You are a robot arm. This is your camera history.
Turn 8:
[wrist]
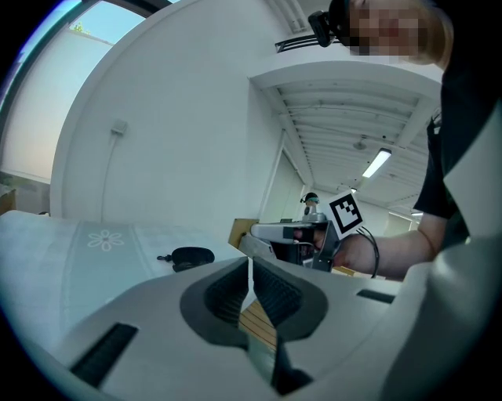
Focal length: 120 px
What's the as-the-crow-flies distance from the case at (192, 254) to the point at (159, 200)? approximately 59.1cm
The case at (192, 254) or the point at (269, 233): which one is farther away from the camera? the case at (192, 254)
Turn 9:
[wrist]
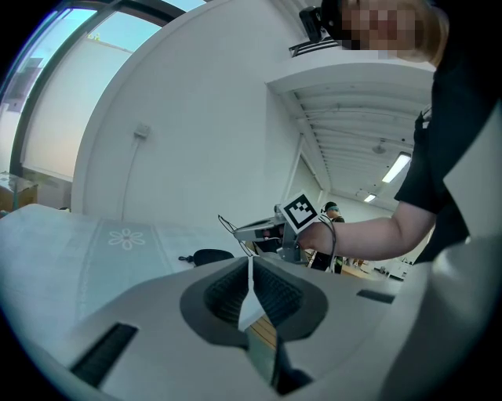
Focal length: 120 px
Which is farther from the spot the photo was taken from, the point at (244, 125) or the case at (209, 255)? the point at (244, 125)
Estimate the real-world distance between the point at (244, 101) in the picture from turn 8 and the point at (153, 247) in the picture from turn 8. approximately 149.2cm
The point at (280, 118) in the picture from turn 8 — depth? approximately 163.0cm
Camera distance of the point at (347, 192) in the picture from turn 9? approximately 364.3cm
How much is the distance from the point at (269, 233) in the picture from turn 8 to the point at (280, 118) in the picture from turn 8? approximately 201.4cm
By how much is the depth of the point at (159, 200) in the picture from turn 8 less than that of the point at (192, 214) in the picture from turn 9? 17.4cm
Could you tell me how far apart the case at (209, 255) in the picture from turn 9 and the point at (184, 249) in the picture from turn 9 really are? approximately 12.5cm
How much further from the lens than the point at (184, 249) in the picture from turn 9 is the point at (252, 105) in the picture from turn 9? approximately 57.4cm
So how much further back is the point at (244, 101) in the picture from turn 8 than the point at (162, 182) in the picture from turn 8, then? approximately 35.1cm
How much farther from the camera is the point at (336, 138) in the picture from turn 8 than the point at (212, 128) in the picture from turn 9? 92.7cm
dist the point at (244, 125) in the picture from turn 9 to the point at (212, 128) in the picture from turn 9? approximately 34.7cm
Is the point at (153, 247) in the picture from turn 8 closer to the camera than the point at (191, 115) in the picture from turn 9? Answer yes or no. yes
